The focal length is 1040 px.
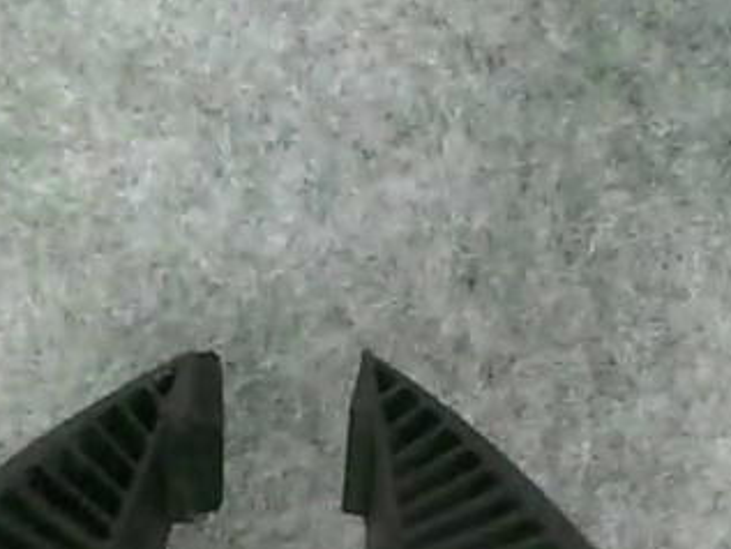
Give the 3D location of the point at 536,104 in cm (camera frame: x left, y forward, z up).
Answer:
(-2.4, 15.0, 2.4)

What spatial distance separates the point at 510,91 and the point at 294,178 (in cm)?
3.5

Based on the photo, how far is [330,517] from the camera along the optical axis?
5.46 inches

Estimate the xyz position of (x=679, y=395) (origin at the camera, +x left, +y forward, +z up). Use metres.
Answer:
(-0.045, 0.155, -0.017)

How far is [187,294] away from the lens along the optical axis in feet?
0.440

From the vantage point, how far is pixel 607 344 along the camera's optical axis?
152mm

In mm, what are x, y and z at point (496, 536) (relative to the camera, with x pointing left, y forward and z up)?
(-12, 101, -25)

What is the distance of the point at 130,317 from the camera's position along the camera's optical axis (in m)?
0.132

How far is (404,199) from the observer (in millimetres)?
144

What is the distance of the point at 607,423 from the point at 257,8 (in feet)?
0.250

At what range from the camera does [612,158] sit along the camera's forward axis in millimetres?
153

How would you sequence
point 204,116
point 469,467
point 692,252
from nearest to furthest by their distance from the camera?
point 469,467 < point 204,116 < point 692,252

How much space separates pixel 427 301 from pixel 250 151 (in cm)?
3.2

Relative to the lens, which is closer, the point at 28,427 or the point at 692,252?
the point at 28,427

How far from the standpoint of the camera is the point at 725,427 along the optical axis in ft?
0.514

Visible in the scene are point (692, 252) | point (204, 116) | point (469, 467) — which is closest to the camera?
point (469, 467)

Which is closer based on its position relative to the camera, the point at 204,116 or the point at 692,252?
the point at 204,116

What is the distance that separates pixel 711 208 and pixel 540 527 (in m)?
0.072

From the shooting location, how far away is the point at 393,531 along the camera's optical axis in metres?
0.101

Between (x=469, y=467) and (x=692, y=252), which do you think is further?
(x=692, y=252)

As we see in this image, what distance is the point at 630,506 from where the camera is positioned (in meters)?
0.153

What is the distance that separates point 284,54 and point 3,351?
0.176 feet
